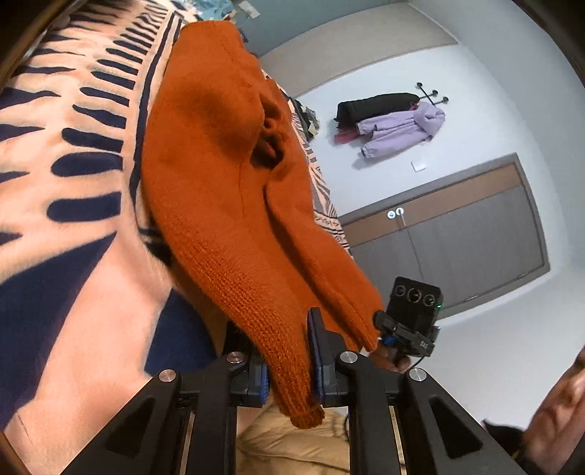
Does the orange sweater near <226, 175> fall at a range of less than 8 cm from the camera? Yes or no?
no
What's the spatial distance between the wall rack near <434, 94> and the orange sweater near <226, 175>?
Straight line: 185.0 cm.
From where this photo was taken, how far away is the wall rack near <434, 94>?
Maybe 110.8 cm.
Find the depth of the spot at pixel <405, 162>.
It's 131.5 cm away.
Between the spot at pixel <150, 87> and the spot at pixel <236, 394>, what's the distance?
24.2 cm
What's the distance to the spot at pixel <351, 394> from the camera position?
It's roughly 6.5 cm from the lens.
Give me the range from the camera to the spot at pixel <150, 87>.
Approximately 13.3 cm.
Is the distance from the camera to the spot at pixel <173, 106> smaller than the distance from the camera to the spot at pixel <358, 143>? Yes or no?
yes
